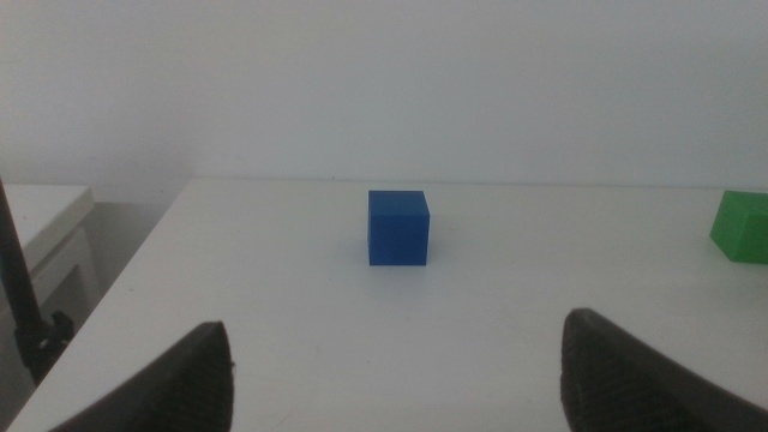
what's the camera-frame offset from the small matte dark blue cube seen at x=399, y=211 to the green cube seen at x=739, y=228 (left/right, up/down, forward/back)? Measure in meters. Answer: right: 0.312, down: 0.015 and forward: 0.027
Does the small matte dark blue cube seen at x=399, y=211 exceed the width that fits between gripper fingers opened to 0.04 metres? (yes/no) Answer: yes
